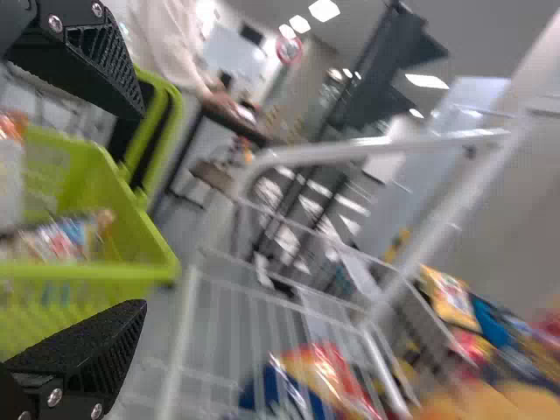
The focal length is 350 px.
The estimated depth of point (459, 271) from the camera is 5.5 feet.
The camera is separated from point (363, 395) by 1.2 feet.
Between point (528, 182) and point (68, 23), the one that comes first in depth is point (68, 23).
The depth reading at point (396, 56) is 6.2 feet.
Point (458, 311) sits 4.1 feet from the camera.
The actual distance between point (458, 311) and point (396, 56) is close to 4.5 feet.
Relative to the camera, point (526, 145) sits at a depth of 5.2 feet.
